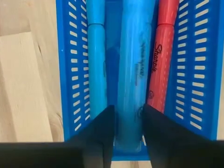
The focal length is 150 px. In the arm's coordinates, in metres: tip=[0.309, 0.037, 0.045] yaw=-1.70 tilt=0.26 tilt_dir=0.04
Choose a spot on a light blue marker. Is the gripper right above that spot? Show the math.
Light blue marker: at (134, 61)
Going straight down, the gripper lands at: (128, 110)
Offset right in the image ≈ 0.002 m
Offset up in the image ≈ 0.034 m
Image right, in the arm's axes = (cos(yaw), sin(yaw)) = (cos(-1.70), sin(-1.70)) = (-0.129, -0.992)
Image up, in the arm's axes = (-sin(yaw), cos(yaw)) = (0.992, -0.129)
Move = offset right × image right + offset up × image up = 0.002 × (-0.129, -0.992) + 0.034 × (0.992, -0.129) = (0.033, -0.006) m
Target = tip + move = (0.309, 0.037) + (0.033, -0.006) = (0.342, 0.031) m
Distance to move = √(0.033² + (-0.006)²) = 0.034 m
Lined up (within 0.02 m)? 0.034 ≥ 0.02, so no
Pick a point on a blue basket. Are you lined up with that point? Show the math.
Blue basket: at (199, 70)
Going straight down, the gripper lands at: (128, 110)
Offset right in the image ≈ 0.058 m
Offset up in the image ≈ 0.030 m
Image right, in the arm's axes = (cos(yaw), sin(yaw)) = (cos(-1.70), sin(-1.70)) = (-0.129, -0.992)
Image up, in the arm's axes = (-sin(yaw), cos(yaw)) = (0.992, -0.129)
Move = offset right × image right + offset up × image up = 0.058 × (-0.129, -0.992) + 0.030 × (0.992, -0.129) = (0.022, -0.061) m
Target = tip + move = (0.309, 0.037) + (0.022, -0.061) = (0.331, -0.024) m
Distance to move = √(0.022² + (-0.061)²) = 0.065 m
Lined up (within 0.02 m)? 0.065 ≥ 0.02, so no
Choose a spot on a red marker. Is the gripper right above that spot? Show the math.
Red marker: at (160, 61)
Going straight down, the gripper lands at: (128, 110)
Offset right in the image ≈ 0.031 m
Offset up in the image ≈ 0.037 m
Image right, in the arm's axes = (cos(yaw), sin(yaw)) = (cos(-1.70), sin(-1.70)) = (-0.129, -0.992)
Image up, in the arm's axes = (-sin(yaw), cos(yaw)) = (0.992, -0.129)
Move = offset right × image right + offset up × image up = 0.031 × (-0.129, -0.992) + 0.037 × (0.992, -0.129) = (0.033, -0.036) m
Target = tip + move = (0.309, 0.037) + (0.033, -0.036) = (0.342, 0.001) m
Distance to move = √(0.033² + (-0.036)²) = 0.049 m
Lined up (within 0.02 m)? 0.049 ≥ 0.02, so no
